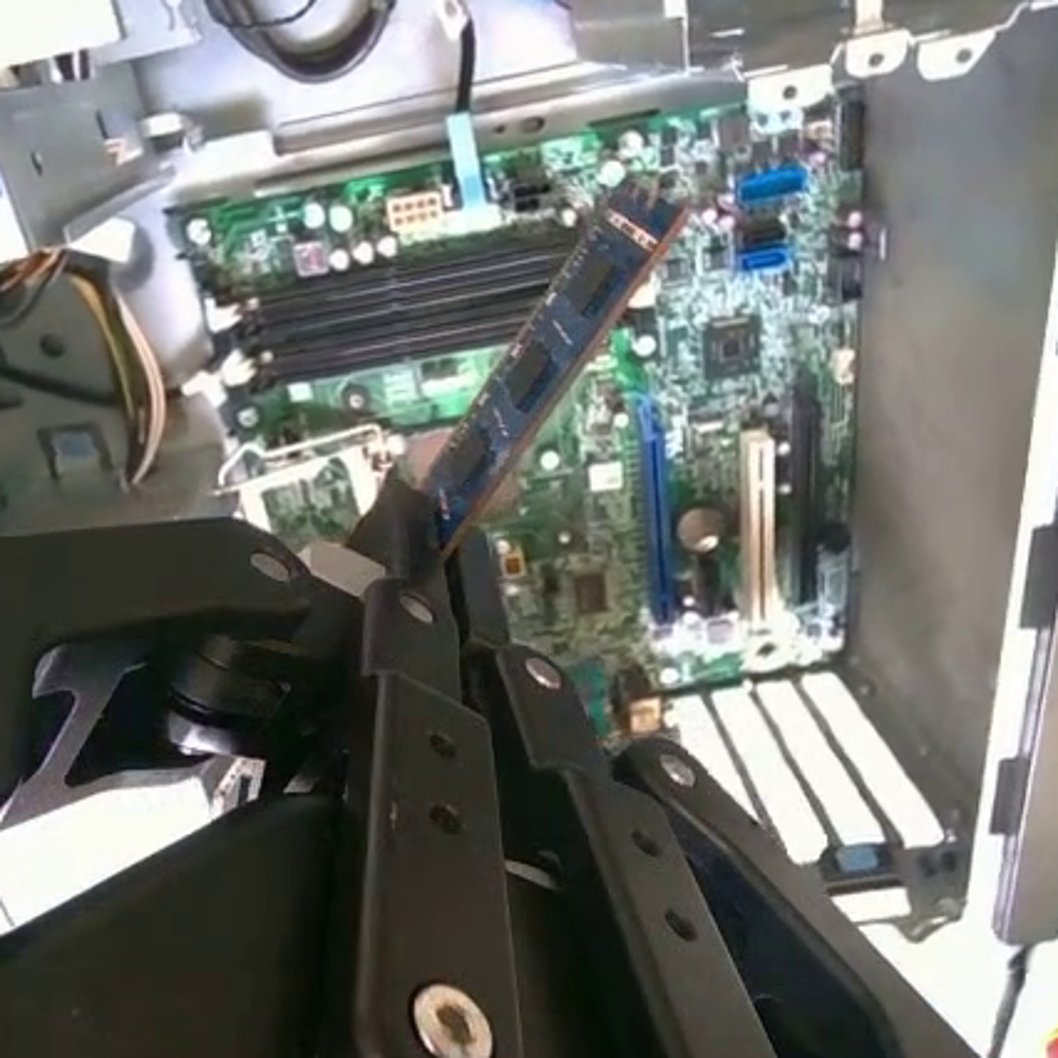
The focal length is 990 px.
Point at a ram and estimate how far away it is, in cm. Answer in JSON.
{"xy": [552, 353], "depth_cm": 13.9}
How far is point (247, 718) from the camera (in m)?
0.11
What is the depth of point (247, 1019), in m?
0.07
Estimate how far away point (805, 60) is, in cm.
20.7
